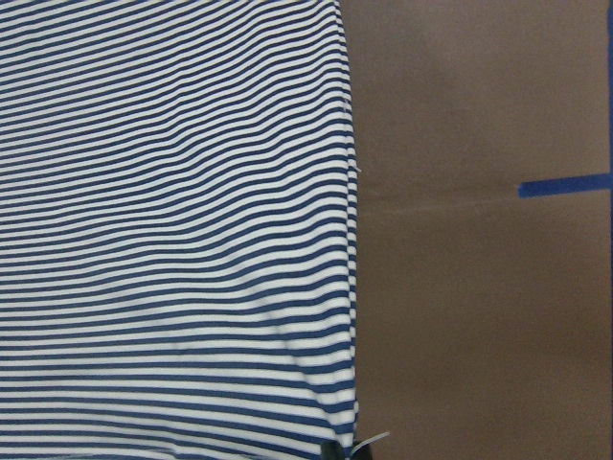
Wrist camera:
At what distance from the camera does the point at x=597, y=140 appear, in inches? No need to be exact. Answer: 11 inches
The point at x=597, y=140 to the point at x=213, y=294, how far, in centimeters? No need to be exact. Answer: 25 centimeters
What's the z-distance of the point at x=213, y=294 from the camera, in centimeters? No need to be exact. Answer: 22 centimeters
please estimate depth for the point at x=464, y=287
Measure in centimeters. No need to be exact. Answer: 30 centimeters
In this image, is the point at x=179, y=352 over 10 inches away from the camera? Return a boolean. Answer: false
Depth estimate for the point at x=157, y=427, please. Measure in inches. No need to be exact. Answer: 8 inches
